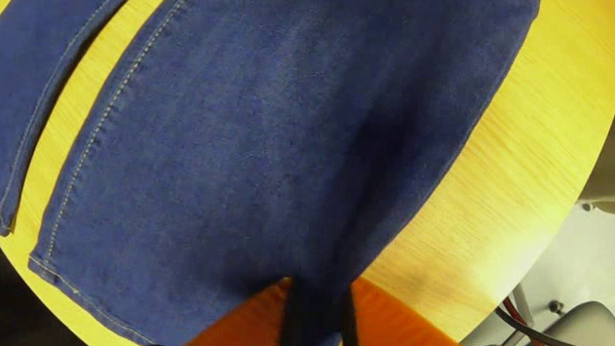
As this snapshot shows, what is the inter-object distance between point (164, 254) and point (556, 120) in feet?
0.803

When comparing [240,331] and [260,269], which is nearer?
[240,331]

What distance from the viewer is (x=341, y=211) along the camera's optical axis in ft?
0.488

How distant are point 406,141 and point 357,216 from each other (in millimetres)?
47

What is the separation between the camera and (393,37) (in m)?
0.142

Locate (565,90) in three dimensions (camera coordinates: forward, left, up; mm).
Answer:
(137, -159, 55)

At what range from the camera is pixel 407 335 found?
0.292ft

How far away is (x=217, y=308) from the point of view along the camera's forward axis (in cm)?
15.5

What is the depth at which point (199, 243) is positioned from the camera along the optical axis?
6.11 inches

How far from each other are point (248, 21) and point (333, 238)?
0.136 m

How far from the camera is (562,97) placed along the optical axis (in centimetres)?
13.8

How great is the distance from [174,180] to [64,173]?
0.311ft

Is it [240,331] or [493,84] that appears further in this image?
[493,84]

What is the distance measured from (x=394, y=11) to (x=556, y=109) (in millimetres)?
117

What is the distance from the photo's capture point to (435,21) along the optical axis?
139mm

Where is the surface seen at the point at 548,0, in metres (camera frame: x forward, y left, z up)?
(0.131, -0.162, 0.130)

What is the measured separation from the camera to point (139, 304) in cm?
16.2

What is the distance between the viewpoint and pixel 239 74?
15.0 centimetres

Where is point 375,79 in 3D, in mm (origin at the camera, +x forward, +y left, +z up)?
(144, -33, 52)

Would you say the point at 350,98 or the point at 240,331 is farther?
the point at 350,98

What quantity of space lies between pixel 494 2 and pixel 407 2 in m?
0.057
